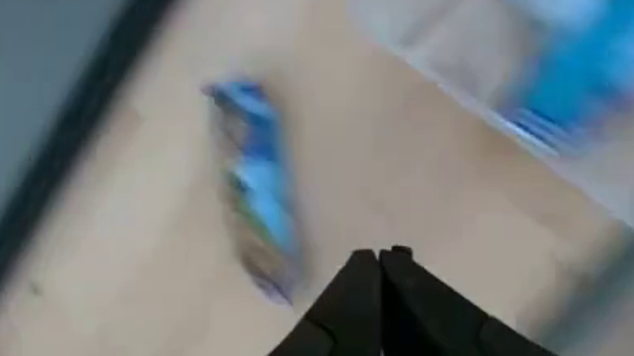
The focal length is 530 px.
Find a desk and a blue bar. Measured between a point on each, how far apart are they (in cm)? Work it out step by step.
Desk: at (449, 184), depth ≈ 29.1 cm
Blue bar: at (254, 197), depth ≈ 31.1 cm
Difference across the image ≈ 11.0 cm
Depth difference = 31.1 - 29.1 = 2.0 cm
Straight-line distance = √(difference across the image² + depth difference²) = √(11.0² + 2.0²) = 11.2 cm
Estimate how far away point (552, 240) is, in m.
0.29
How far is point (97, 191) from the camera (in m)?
0.33
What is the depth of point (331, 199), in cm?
30.4
